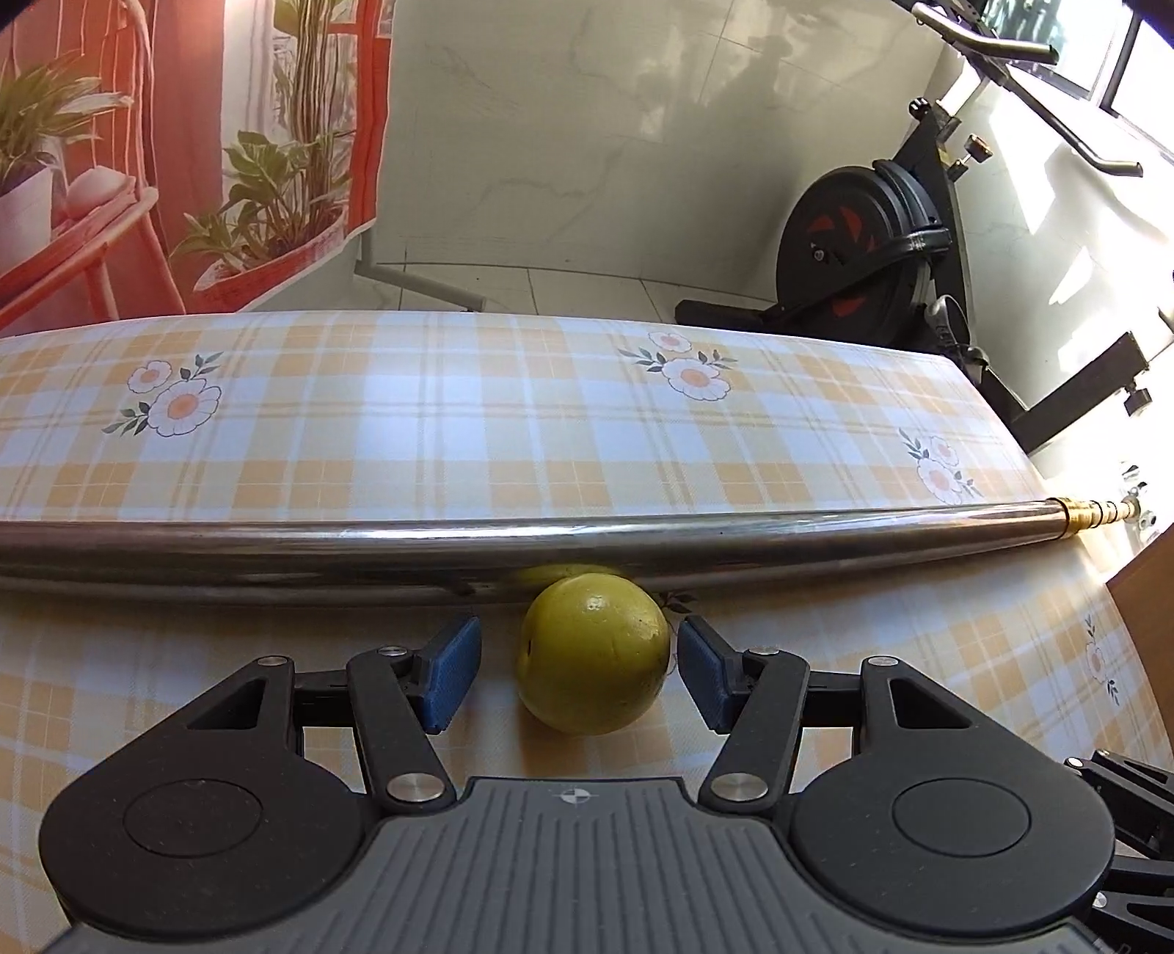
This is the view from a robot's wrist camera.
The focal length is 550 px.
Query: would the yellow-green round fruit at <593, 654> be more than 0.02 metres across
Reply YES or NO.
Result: YES
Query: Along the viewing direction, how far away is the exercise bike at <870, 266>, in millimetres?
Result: 886 millimetres
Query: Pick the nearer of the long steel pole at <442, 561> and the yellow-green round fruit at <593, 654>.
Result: The yellow-green round fruit
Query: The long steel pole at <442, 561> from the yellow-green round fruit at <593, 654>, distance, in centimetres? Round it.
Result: 6 centimetres
